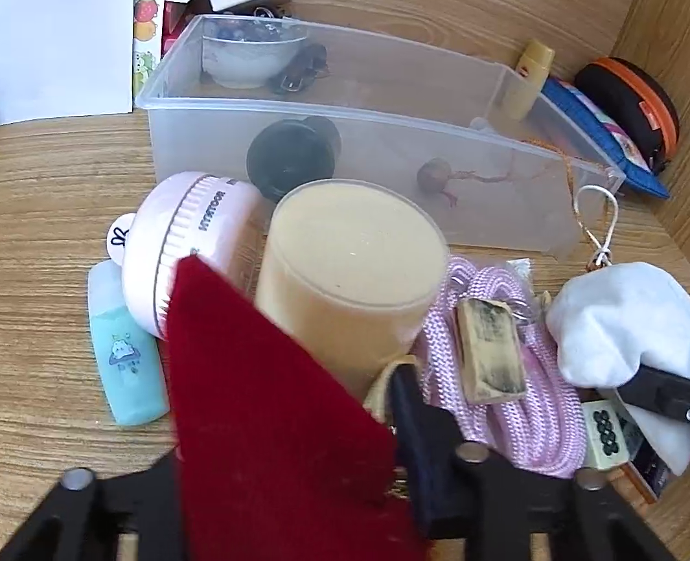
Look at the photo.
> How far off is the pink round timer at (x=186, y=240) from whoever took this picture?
10.8 cm
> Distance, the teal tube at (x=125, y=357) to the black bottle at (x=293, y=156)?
10.4 cm
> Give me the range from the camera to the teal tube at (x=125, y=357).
12.4 cm
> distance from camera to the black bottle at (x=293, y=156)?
16.2 cm
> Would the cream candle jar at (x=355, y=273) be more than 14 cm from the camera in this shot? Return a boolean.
false
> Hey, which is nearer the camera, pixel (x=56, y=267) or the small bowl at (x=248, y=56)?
pixel (x=56, y=267)
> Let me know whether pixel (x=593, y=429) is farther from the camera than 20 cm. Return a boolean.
false
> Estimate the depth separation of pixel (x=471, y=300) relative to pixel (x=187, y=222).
3.9 cm
